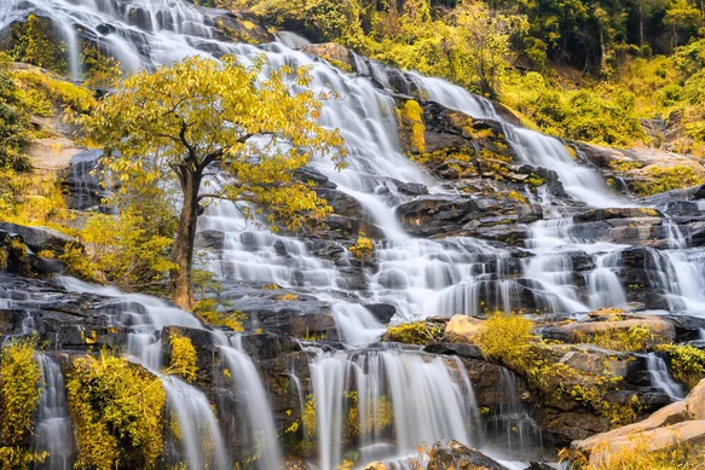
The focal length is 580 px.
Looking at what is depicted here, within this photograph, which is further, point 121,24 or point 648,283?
point 121,24

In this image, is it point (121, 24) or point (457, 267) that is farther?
point (121, 24)

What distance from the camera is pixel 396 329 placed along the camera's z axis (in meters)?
12.1

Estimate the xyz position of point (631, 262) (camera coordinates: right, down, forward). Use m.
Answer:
(7.57, 0.75, 15.65)

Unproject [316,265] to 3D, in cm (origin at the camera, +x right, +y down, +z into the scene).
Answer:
(-104, 87, 1656)

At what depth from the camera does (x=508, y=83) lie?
1577 inches

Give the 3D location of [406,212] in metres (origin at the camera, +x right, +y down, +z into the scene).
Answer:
(2.04, -0.86, 21.63)

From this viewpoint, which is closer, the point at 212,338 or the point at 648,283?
the point at 212,338

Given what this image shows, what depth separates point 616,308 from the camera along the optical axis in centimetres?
1433

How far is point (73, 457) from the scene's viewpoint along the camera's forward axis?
6.31 meters

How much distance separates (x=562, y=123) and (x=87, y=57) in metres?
26.9

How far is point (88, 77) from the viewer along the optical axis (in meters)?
24.4

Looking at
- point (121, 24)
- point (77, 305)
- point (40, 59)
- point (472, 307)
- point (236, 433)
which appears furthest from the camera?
point (121, 24)

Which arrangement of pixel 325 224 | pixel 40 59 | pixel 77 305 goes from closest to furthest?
pixel 77 305
pixel 325 224
pixel 40 59

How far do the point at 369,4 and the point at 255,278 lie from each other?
34949mm

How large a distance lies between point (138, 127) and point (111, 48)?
58.9ft

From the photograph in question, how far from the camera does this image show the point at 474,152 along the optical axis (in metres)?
28.7

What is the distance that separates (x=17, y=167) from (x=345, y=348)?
37.3 ft

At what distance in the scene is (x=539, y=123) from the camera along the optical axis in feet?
120

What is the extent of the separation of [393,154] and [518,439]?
19.9m

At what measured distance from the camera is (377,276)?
16834 mm

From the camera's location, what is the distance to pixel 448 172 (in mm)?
27489

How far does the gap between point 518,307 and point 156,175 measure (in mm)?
9294
